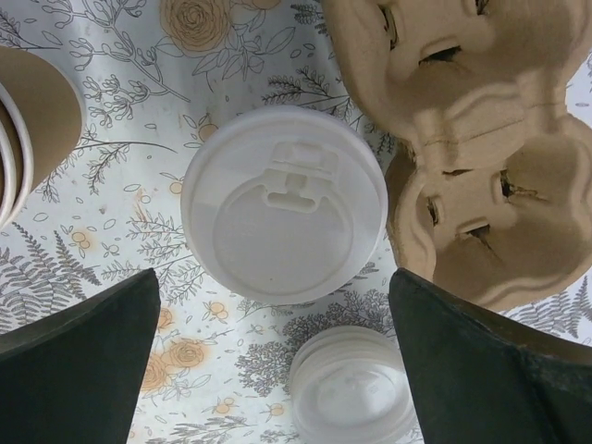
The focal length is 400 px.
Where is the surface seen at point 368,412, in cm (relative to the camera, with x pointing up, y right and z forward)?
(-14.6, 5.5, 30.6)

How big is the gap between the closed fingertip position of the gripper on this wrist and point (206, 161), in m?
0.05

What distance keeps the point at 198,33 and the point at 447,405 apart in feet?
0.71

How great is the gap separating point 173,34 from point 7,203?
0.13 metres

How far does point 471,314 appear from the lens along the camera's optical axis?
9.8 cm

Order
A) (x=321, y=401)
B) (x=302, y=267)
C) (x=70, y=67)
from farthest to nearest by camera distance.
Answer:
(x=321, y=401) → (x=70, y=67) → (x=302, y=267)

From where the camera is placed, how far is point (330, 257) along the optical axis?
0.572 ft

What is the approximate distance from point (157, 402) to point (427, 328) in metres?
0.30

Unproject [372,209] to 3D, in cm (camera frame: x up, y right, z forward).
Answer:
(0.5, 3.1, 16.6)

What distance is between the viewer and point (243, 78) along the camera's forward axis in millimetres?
235

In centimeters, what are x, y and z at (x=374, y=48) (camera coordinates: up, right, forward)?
(7.2, 3.2, 16.8)

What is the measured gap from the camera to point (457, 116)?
0.18 metres

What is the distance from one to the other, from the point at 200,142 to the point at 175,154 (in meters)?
0.02

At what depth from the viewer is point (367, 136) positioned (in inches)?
10.04

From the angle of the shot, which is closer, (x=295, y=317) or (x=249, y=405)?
(x=295, y=317)

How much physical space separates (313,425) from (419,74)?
25.4 centimetres

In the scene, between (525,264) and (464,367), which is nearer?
(464,367)

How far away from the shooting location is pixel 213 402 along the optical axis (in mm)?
337

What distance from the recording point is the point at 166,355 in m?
0.31

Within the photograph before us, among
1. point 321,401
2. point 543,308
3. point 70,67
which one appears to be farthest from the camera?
point 543,308

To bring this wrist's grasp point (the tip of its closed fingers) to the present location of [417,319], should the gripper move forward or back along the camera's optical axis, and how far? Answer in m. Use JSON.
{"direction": "back", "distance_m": 0.028}

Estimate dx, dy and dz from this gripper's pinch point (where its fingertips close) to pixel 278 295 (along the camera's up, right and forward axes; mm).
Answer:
(-13, 1, 33)

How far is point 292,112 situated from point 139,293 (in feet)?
0.28

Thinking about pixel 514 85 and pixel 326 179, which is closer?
pixel 326 179

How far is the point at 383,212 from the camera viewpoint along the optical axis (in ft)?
0.55

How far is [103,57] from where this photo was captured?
223mm

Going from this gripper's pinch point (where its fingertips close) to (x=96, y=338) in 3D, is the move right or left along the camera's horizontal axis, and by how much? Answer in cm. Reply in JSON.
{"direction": "left", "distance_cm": 4.0}
